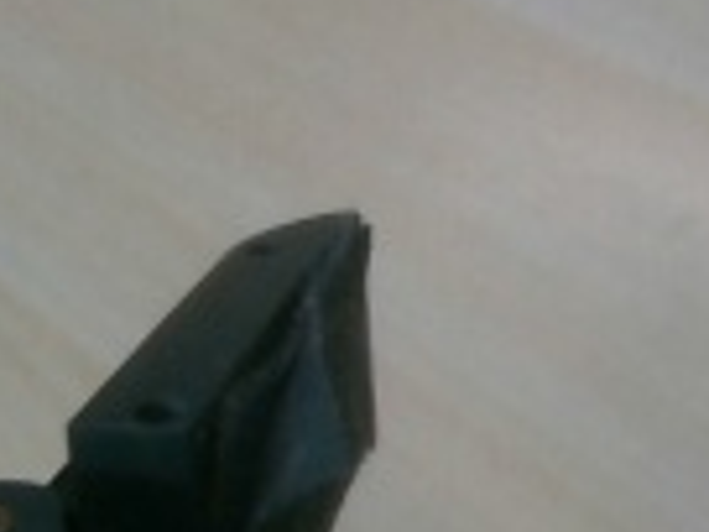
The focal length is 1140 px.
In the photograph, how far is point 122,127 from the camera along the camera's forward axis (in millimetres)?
210

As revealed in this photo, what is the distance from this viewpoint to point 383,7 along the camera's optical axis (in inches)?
7.63

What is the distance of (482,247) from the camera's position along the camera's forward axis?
0.540 feet

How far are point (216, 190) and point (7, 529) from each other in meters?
0.125

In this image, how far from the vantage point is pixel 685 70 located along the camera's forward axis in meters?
0.161

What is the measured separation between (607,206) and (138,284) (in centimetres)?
7.8

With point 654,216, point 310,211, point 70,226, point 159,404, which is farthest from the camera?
point 70,226

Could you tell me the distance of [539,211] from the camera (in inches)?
6.40

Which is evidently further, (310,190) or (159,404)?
(310,190)

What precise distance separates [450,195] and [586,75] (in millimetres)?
27

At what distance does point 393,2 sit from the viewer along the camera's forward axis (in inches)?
7.60

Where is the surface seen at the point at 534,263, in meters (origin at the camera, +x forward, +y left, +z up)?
(0.160, -0.026, 0.000)

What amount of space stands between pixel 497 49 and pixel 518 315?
0.152 feet

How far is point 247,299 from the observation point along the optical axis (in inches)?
3.36

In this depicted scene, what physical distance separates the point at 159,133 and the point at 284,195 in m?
0.031

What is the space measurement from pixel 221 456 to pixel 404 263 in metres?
0.099

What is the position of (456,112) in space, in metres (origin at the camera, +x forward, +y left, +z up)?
(0.177, -0.016, 0.024)

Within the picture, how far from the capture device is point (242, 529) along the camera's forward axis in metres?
0.076

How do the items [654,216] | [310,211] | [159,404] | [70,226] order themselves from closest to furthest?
[159,404]
[654,216]
[310,211]
[70,226]

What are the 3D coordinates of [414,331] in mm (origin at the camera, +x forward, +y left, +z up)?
(164, -9, -9)

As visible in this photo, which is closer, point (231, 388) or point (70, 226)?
point (231, 388)

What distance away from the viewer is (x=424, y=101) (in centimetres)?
18.1

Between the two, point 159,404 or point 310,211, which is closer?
point 159,404
